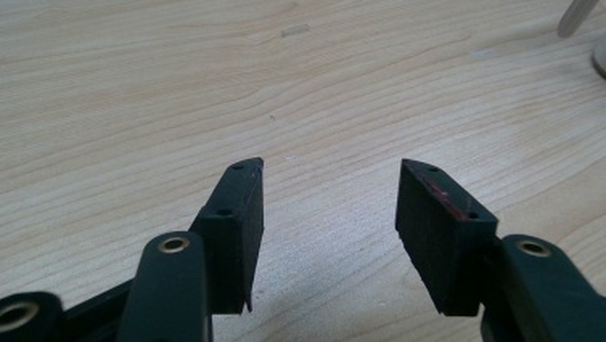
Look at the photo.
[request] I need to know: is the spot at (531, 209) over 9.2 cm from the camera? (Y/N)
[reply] Y
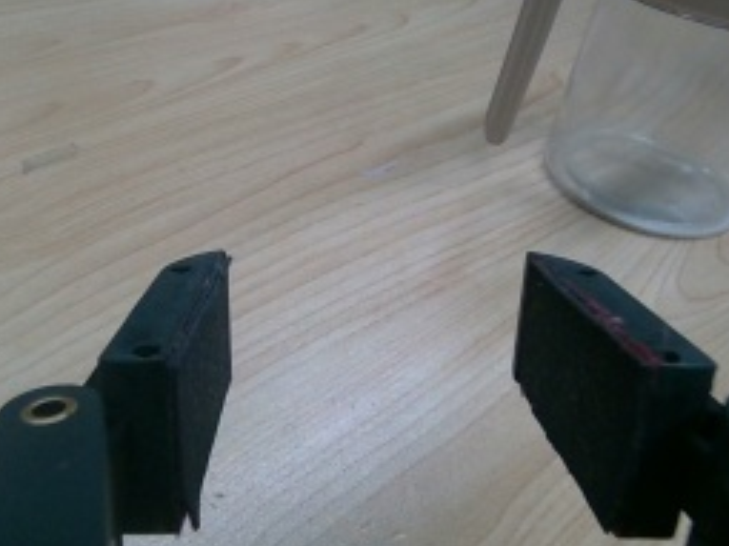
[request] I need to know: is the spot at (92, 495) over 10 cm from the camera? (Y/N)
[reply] N
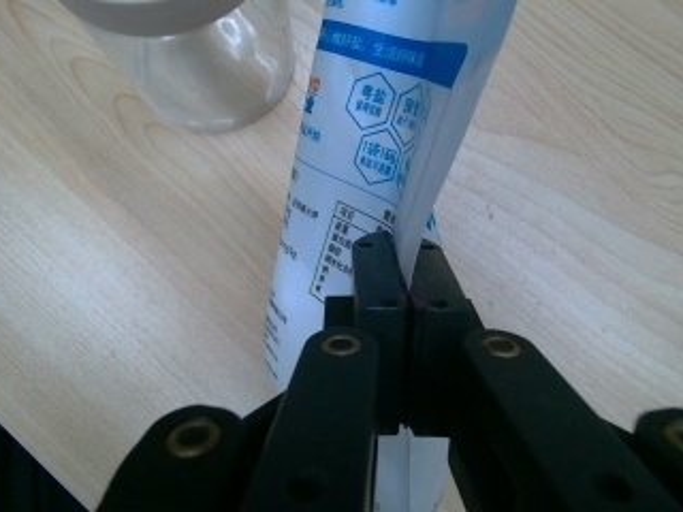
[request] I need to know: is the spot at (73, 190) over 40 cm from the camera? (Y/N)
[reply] N
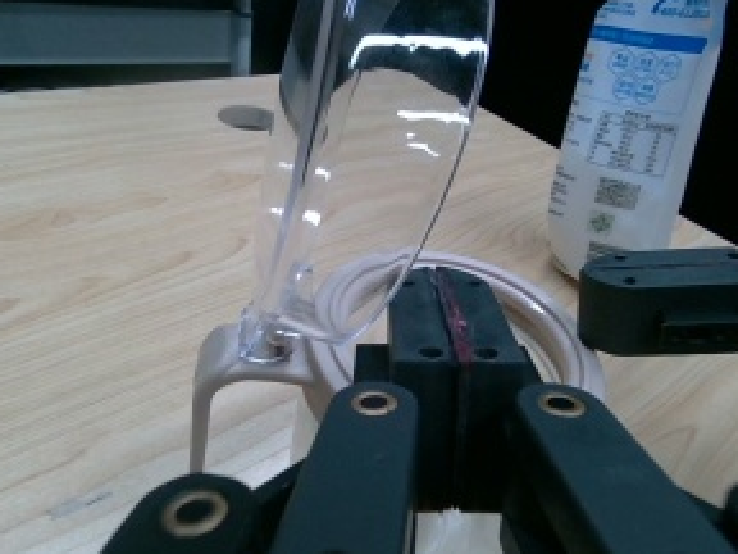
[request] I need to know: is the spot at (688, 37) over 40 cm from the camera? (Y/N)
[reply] N
